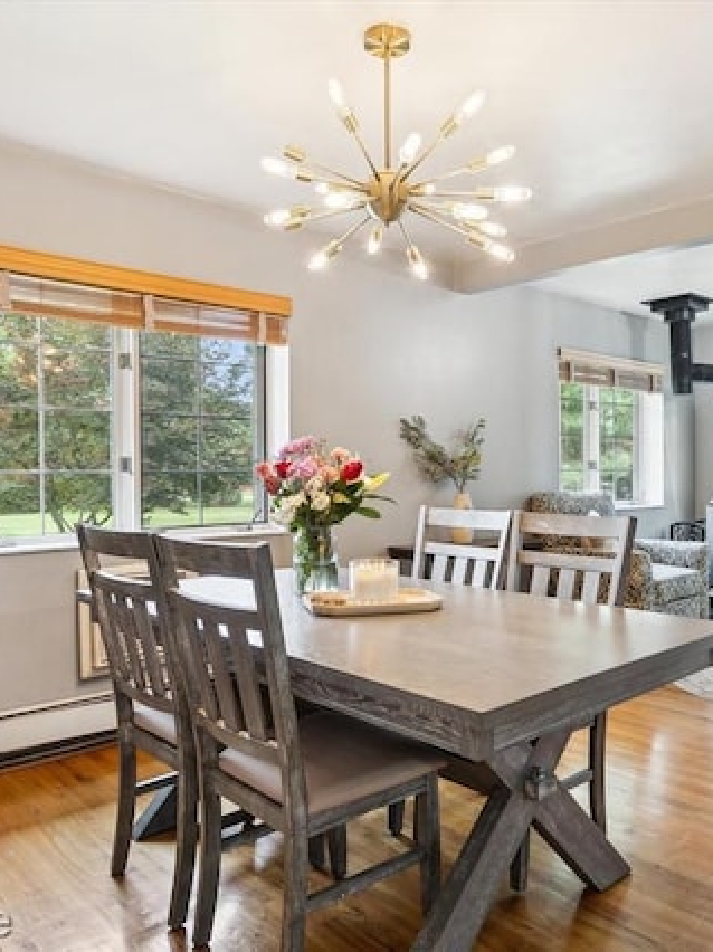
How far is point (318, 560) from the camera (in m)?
2.344
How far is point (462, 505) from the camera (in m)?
4.574
